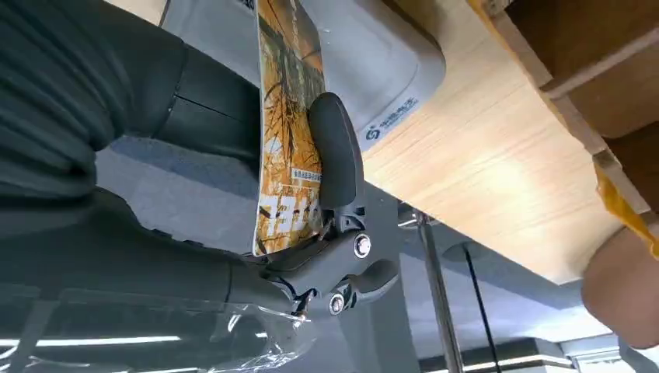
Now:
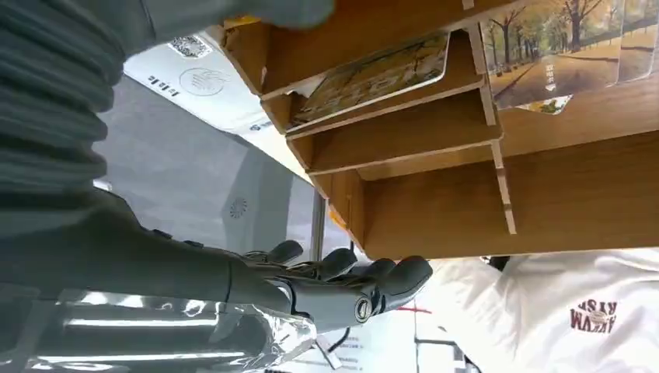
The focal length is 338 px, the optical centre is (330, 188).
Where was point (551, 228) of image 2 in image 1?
out of view
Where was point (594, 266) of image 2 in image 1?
out of view
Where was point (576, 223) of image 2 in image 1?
out of view
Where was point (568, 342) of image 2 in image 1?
out of view
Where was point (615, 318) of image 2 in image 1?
out of view
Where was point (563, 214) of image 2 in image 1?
out of view
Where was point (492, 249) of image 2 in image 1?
out of view
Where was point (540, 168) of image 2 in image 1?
out of view
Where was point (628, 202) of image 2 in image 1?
out of view
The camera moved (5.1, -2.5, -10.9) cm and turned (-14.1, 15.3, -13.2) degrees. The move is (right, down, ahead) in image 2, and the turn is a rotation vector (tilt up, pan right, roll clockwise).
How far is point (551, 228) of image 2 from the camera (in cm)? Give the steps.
In image 1: out of view, so can't triangulate
Depth by eye ~ 19.1 cm
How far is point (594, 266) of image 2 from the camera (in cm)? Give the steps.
In image 1: out of view, so can't triangulate
Depth by eye ~ 63.8 cm
